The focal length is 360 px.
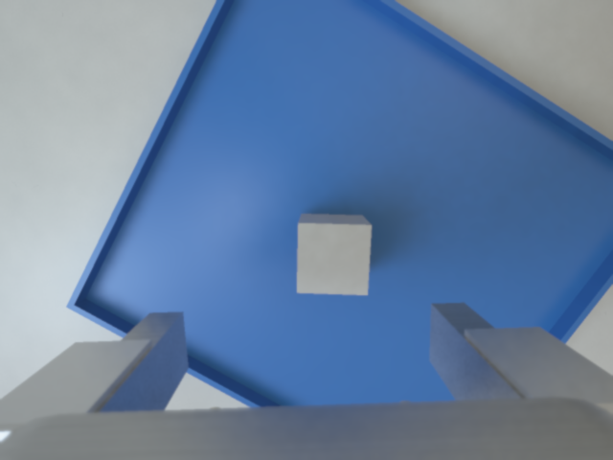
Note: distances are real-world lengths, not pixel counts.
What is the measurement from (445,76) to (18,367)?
1.024ft

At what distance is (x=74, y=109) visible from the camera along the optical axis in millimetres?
201

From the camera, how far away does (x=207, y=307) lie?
0.707 ft

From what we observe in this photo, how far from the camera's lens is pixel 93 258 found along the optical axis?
0.660 feet

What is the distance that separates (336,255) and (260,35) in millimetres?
122

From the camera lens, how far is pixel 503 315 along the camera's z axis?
211mm

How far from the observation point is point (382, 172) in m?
0.20

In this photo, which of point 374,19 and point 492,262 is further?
point 492,262

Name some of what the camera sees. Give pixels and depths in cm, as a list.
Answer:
- tray (355, 145): 19.7 cm
- block (333, 254): 17.2 cm

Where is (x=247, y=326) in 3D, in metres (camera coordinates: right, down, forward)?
(-0.036, 0.058, 0.217)

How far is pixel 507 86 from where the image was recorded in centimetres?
18.3

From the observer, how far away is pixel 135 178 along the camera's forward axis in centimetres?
19.3

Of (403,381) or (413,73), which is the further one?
(403,381)

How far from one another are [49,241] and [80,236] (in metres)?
0.02

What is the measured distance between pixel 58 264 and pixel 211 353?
107 mm

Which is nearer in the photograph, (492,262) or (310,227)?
(310,227)

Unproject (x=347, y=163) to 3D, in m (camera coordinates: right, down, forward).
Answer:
(0.023, -0.037, 0.198)

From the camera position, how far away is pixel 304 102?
0.19m
